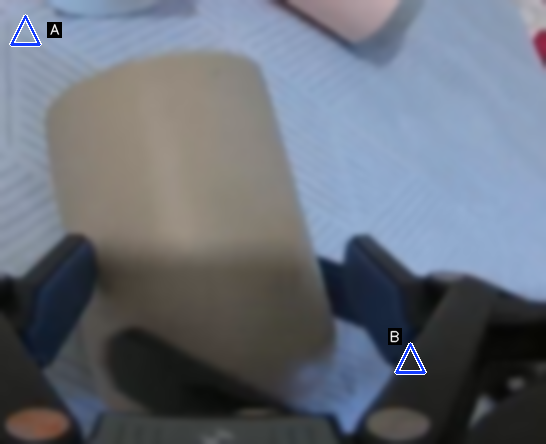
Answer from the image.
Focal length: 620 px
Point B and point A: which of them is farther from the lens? point A
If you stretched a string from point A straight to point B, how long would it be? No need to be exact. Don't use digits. twenty centimetres
